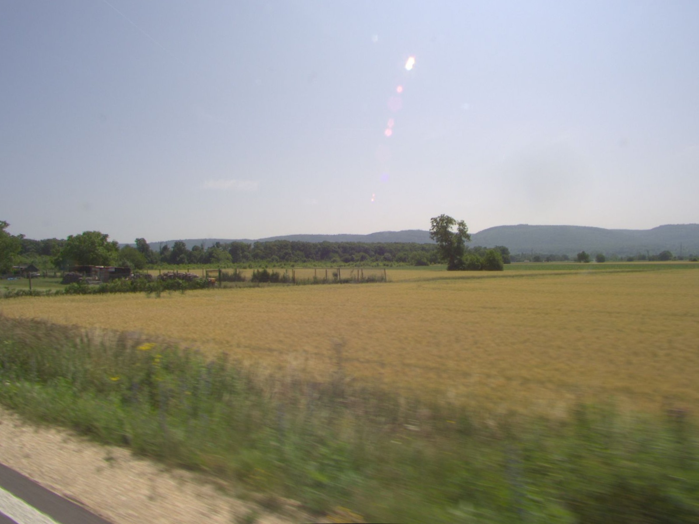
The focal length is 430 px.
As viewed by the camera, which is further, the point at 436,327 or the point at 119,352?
the point at 436,327

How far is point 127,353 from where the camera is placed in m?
6.67

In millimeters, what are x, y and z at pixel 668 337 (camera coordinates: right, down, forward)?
(8256, 1885, 11053)

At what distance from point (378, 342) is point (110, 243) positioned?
7255 centimetres

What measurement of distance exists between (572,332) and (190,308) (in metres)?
16.7

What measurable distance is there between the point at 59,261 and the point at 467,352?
77370mm

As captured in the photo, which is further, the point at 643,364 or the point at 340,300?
the point at 340,300

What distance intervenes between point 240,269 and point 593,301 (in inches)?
1886

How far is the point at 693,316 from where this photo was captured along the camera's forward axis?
51.6 feet

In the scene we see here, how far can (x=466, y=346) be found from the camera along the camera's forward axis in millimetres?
10608

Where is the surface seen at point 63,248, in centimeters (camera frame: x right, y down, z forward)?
(-4660, -204, 6993)

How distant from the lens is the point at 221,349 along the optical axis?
32.8 ft

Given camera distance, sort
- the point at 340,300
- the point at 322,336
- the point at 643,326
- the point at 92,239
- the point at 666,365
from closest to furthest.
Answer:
the point at 666,365 → the point at 322,336 → the point at 643,326 → the point at 340,300 → the point at 92,239

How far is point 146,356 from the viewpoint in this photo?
5731mm

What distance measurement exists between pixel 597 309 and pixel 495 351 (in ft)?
34.1

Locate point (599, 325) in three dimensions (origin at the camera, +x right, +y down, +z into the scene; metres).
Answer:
(7.84, 1.93, 13.37)

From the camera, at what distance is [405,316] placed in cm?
1672

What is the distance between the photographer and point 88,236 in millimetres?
69262

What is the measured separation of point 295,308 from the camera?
20.5 m

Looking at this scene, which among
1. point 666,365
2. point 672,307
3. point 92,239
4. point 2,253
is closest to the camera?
point 666,365

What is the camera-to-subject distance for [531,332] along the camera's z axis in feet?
41.5

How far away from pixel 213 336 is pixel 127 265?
6190 cm

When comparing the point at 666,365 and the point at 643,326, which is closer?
the point at 666,365
